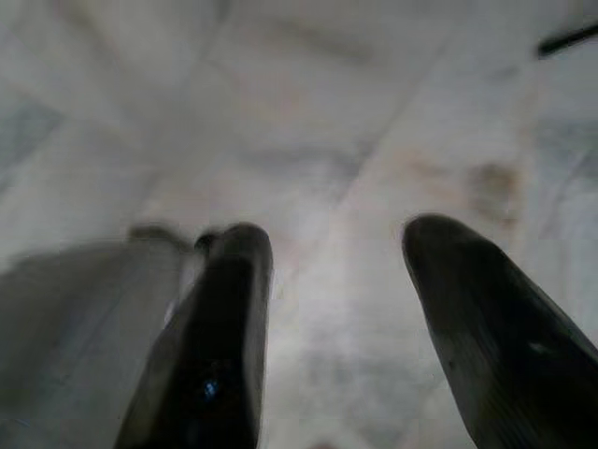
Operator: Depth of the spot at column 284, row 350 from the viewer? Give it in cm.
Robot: 64.2
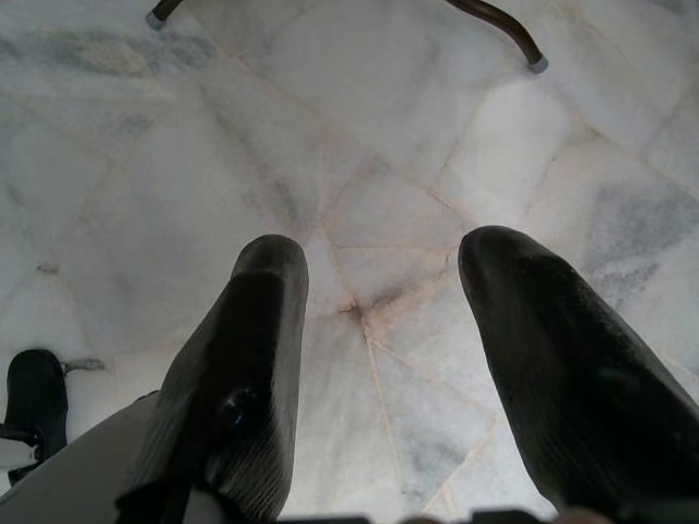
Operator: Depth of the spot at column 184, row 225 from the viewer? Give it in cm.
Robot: 66.5
